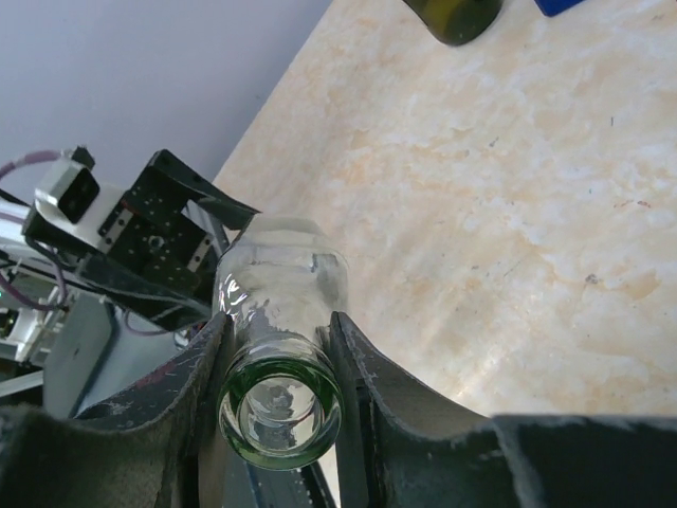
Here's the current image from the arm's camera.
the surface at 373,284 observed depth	17.7 in
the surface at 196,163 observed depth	34.7 in
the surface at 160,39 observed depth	29.4 in
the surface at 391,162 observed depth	19.6 in
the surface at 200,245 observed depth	17.3 in
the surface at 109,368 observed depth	34.2 in
